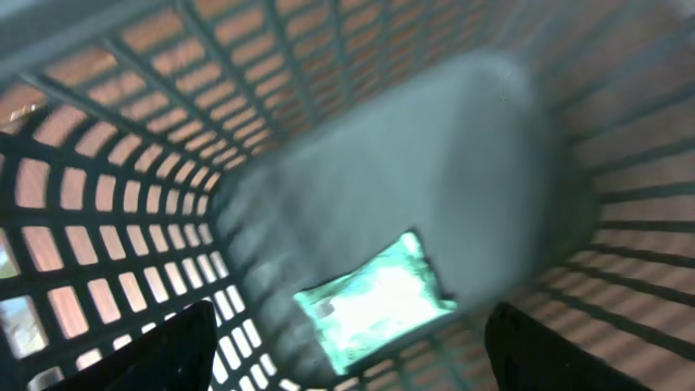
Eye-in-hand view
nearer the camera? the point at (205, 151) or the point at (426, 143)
point at (205, 151)
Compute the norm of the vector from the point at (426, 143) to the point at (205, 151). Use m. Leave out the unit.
0.209
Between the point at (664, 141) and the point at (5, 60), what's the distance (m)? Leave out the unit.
0.394
